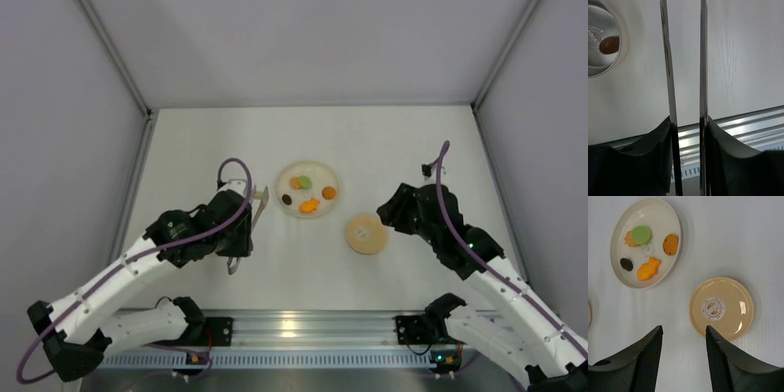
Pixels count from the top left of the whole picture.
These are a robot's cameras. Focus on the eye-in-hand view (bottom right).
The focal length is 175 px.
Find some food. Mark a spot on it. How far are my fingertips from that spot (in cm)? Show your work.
Where the fingertips would meet: at (682, 328), depth ≈ 14.9 cm
Food: at (648, 270), depth ≈ 37.4 cm
Forward = object depth - fingertip depth = 37.4 - 14.9 = 22.5 cm
Right of the fingertips ≈ -7.9 cm
Down from the fingertips ≈ -9.3 cm
Distance = √(forward² + right² + down²) = √(22.5² + (-7.9)² + (-9.3)²) = 25.6 cm
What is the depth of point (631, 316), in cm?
41.7
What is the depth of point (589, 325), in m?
0.49
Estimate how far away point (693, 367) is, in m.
0.34
